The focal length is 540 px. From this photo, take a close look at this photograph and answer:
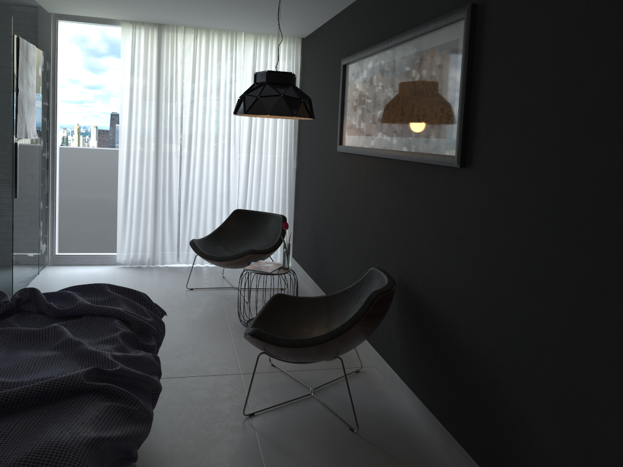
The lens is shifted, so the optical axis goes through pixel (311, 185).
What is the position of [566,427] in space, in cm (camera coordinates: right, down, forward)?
(84, 80, 176)

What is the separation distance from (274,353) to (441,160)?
1273 mm

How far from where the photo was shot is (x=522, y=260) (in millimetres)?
2014

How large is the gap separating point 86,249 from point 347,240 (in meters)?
3.03

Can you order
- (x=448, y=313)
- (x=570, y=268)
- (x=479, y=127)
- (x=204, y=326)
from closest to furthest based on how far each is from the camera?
1. (x=570, y=268)
2. (x=479, y=127)
3. (x=448, y=313)
4. (x=204, y=326)

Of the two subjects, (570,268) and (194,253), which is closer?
(570,268)

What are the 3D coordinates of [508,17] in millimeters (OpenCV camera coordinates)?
(787, -673, 2149)

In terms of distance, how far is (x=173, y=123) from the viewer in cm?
556

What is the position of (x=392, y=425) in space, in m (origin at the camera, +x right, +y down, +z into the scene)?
(0.41, 1.22, 2.73)

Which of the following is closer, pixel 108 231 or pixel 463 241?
pixel 463 241

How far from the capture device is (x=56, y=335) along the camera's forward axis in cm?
223

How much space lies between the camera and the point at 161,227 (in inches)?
221

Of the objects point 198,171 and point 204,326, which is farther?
point 198,171

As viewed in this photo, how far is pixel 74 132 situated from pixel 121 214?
95 cm

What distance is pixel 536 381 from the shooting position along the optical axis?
191cm

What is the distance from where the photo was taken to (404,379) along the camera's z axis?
300 centimetres

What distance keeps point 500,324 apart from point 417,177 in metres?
1.00

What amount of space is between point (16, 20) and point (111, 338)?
4.26 metres

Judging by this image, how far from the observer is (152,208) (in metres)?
5.60

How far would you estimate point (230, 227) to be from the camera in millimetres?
5252

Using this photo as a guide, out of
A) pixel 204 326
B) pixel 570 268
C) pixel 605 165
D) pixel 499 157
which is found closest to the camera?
pixel 605 165

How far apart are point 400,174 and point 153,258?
3.38 meters

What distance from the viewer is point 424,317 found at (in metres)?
2.78
